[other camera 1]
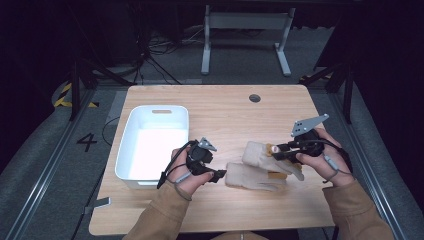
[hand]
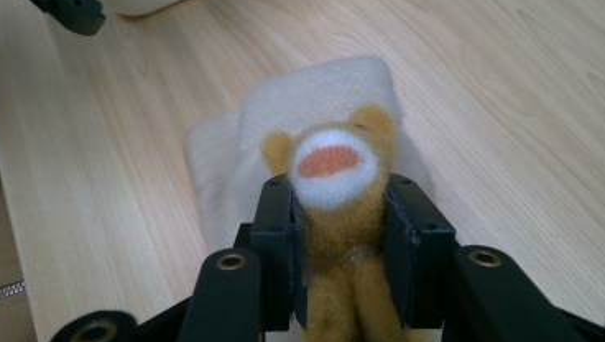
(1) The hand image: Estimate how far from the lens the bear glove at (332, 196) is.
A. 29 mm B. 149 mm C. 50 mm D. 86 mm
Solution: D
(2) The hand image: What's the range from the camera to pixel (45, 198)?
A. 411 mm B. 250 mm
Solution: B
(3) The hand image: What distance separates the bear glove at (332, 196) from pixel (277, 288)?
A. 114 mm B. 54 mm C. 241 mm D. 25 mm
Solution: D
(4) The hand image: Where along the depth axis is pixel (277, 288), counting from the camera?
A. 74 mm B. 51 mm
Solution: A
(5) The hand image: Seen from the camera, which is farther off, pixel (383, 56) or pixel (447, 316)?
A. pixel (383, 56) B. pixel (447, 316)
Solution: A
